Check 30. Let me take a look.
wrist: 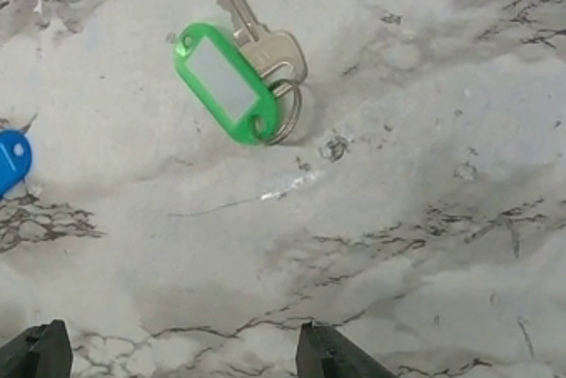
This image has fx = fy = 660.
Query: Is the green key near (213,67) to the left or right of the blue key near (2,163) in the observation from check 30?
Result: right
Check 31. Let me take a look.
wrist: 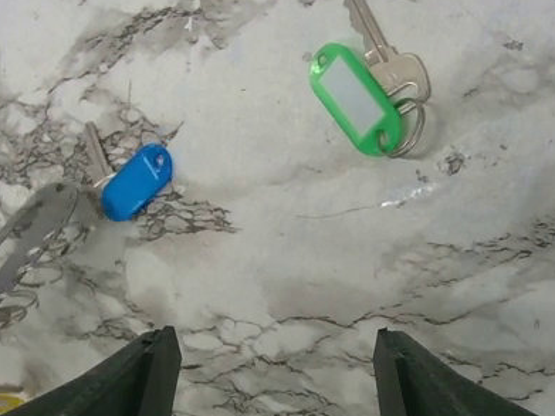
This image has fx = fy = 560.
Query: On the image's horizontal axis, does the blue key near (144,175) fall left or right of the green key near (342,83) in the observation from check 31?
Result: left
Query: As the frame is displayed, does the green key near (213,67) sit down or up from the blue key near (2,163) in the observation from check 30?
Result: up
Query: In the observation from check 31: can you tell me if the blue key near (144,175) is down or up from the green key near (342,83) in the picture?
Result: down
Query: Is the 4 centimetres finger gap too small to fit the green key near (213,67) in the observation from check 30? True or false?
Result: false
